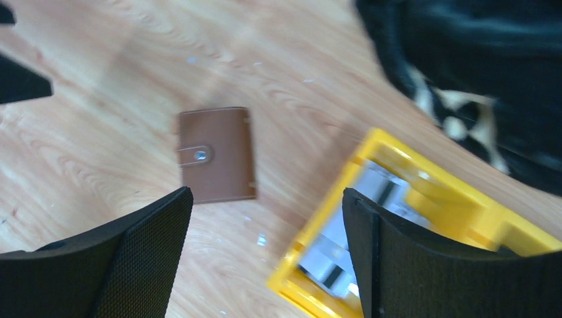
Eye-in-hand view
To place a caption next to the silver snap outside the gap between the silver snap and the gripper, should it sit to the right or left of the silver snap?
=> Left
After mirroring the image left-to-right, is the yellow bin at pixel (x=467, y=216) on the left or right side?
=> Left
